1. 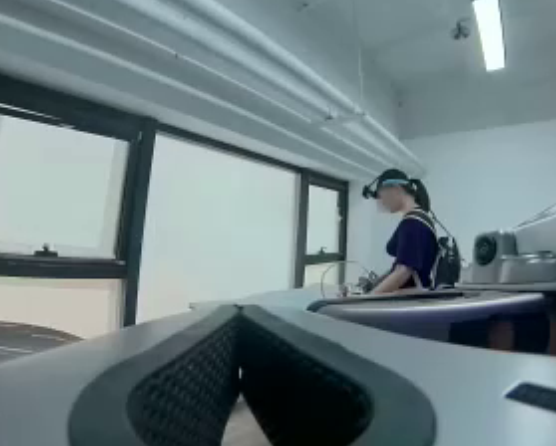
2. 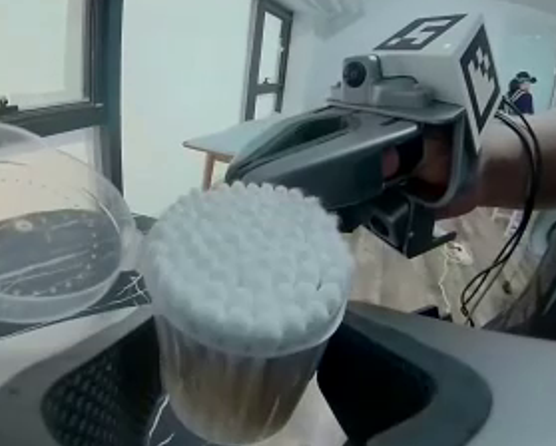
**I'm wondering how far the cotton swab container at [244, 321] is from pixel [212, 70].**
Approximately 214 centimeters

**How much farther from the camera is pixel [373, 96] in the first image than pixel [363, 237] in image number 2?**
90 centimeters

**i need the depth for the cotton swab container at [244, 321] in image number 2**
Approximately 6 centimeters

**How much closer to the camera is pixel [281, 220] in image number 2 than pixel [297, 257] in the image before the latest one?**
275 centimeters

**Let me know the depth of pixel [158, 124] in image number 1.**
Approximately 161 centimeters

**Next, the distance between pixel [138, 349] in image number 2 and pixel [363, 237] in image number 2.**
Approximately 232 centimeters

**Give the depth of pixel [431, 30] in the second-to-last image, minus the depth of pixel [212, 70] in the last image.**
70 centimeters

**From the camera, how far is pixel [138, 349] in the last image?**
Approximately 8 centimeters

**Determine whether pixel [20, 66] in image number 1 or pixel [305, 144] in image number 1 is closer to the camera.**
Pixel [20, 66] in image number 1

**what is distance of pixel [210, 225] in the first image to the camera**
Approximately 204 centimeters

